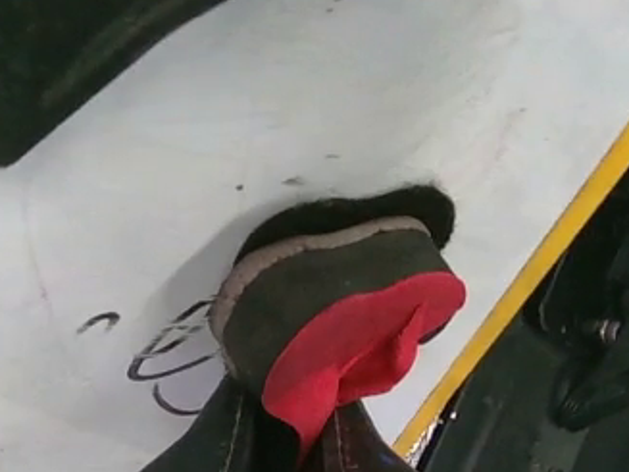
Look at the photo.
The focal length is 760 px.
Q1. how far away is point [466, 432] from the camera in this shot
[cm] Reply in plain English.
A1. About 29 cm.

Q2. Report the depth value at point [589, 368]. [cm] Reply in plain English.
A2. 31 cm from the camera.

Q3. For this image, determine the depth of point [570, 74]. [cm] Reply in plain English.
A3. The depth is 11 cm.

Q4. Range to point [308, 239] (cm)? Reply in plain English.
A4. 12 cm or so.

